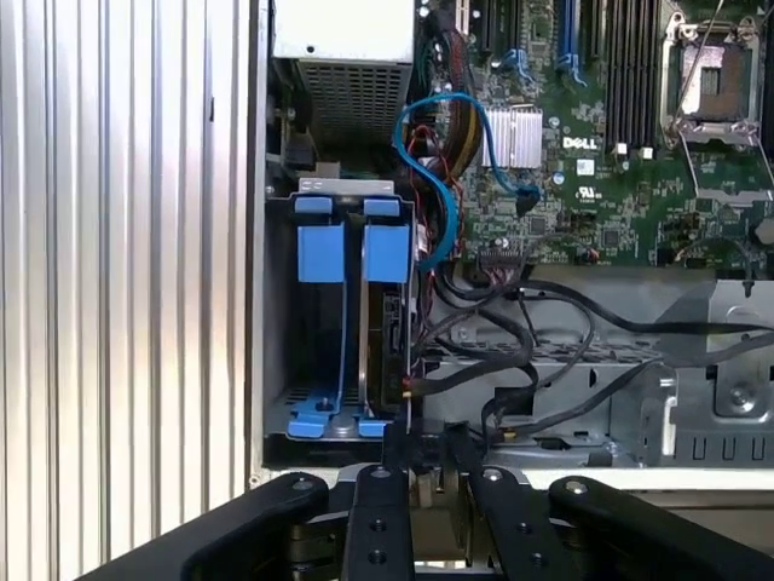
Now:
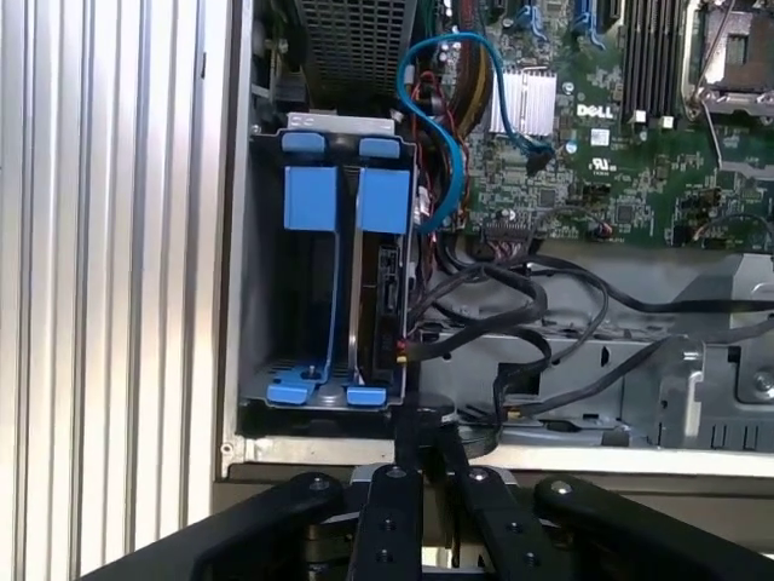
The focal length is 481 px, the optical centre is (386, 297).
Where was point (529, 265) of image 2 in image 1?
[522, 290]
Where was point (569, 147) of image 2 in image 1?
[556, 178]
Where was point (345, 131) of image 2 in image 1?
[350, 192]
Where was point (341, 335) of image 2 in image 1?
[351, 370]
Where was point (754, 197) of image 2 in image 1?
[731, 219]
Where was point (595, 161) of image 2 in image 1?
[582, 190]
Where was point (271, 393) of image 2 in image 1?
[292, 429]
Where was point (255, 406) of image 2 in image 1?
[277, 439]
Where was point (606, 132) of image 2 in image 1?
[591, 162]
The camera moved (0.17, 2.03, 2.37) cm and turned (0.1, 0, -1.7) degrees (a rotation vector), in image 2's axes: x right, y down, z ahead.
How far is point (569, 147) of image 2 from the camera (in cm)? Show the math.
In image 1: (556, 178)
Lens distortion: small
Corrected for the turn = (556, 178) rotated by (-0.1, 0, 1.7) degrees = (559, 184)
Shift in y = 184 - 147 = 37 px
Pixels from centre = 184 - 297 = -113 px
Depth = (focal length * move down - pixels from centre * move ahead) / shift = (481 * 2.03 - (-113) * 2.37) / 37 = (976.43 - (-267.81)) / 37 = 1244.24 / 37 = 33.6 cm
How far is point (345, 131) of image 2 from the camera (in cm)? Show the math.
In image 1: (350, 192)
Lens distortion: small
Corrected for the turn = (350, 192) rotated by (-0.1, 0, 1.7) degrees = (353, 192)
Shift in y = 192 - 131 = 61 px
Pixels from centre = 192 - 297 = -105 px
Depth = (focal length * move down - pixels from centre * move ahead) / shift = (481 * 2.03 - (-105) * 2.37) / 61 = (976.43 - (-248.85)) / 61 = 1225.28 / 61 = 20.1 cm
